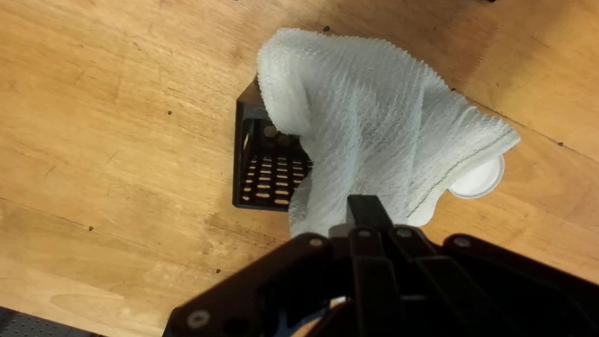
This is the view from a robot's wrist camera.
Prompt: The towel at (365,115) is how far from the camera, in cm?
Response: 21.3

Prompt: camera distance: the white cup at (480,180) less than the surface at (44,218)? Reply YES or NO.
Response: YES.

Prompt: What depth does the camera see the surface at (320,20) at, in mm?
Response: 339

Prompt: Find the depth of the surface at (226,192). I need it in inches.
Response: 15.5

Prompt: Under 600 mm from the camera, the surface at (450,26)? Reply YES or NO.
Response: YES.

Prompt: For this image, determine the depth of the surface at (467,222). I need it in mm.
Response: 420

